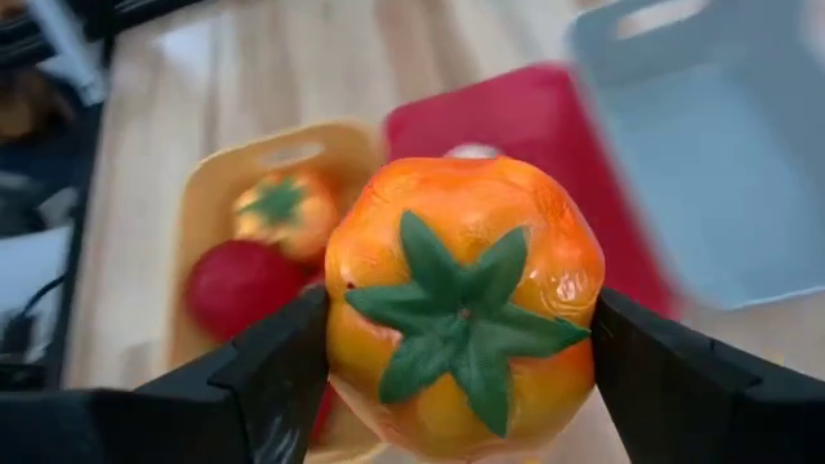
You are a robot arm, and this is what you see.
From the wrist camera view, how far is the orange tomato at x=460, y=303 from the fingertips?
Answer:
~0.026 meters
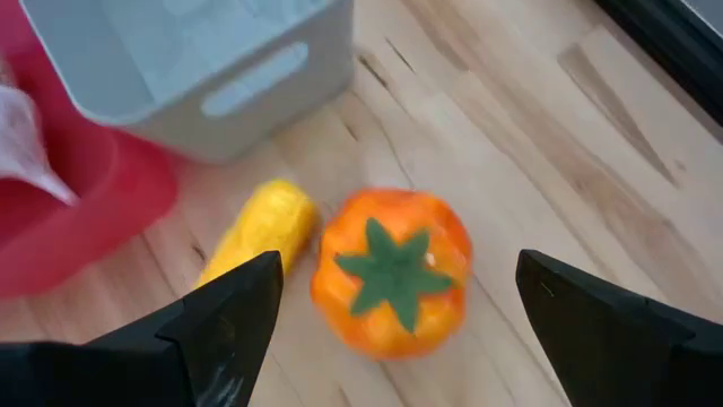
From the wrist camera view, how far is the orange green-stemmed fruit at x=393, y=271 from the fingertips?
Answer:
~0.042 meters
